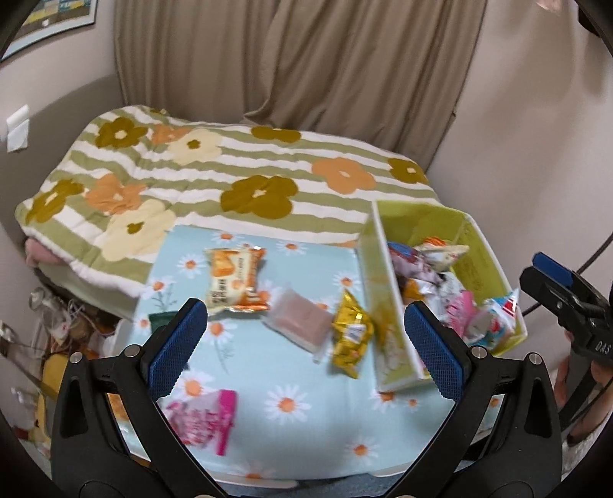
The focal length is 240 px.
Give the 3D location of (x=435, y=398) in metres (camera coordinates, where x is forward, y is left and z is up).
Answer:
(0.286, -0.219, -0.276)

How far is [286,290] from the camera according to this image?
1.255ft

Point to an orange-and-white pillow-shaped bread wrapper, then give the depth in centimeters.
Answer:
[236, 280], 34.1 centimeters

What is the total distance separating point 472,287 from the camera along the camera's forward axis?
0.41 metres

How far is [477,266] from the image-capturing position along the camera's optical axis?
1.328 feet

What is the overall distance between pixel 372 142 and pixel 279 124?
61.5cm

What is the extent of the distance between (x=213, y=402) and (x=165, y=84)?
1695 millimetres

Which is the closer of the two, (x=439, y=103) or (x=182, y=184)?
(x=182, y=184)

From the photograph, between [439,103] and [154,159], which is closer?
[154,159]

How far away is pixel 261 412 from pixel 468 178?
52.41 inches

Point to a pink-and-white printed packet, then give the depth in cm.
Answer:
(203, 416), 21.0 cm

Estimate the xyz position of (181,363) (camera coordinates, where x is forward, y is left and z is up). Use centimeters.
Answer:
(7.8, 5.2, -5.3)

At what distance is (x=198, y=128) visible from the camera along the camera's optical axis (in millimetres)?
1101

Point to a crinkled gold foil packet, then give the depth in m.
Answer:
(351, 337), 0.300 m

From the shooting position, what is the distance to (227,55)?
998 millimetres

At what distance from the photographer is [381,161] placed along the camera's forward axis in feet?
3.96

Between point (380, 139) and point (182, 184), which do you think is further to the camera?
point (380, 139)

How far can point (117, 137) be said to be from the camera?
81.3cm

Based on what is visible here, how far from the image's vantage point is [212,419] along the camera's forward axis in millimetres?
215

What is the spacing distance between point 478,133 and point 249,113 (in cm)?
132.3
